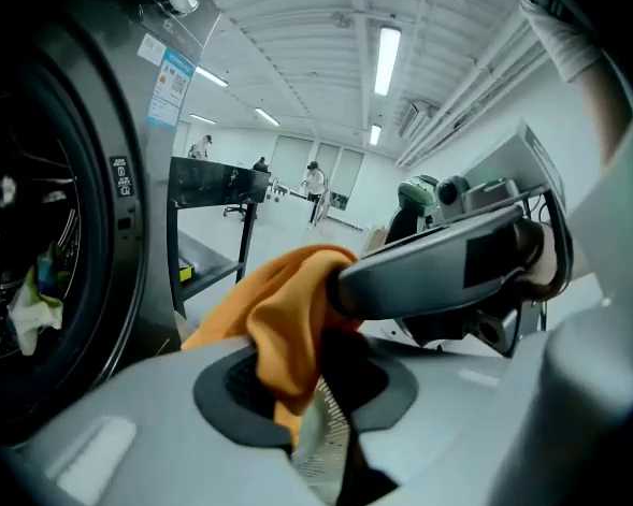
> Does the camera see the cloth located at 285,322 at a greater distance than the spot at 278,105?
No
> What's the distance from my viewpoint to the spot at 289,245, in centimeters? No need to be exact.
230 centimeters
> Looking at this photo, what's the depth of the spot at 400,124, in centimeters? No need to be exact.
265 centimeters
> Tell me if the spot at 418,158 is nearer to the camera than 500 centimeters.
Yes
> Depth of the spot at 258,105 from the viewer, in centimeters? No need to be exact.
310 centimeters
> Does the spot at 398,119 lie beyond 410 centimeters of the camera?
No
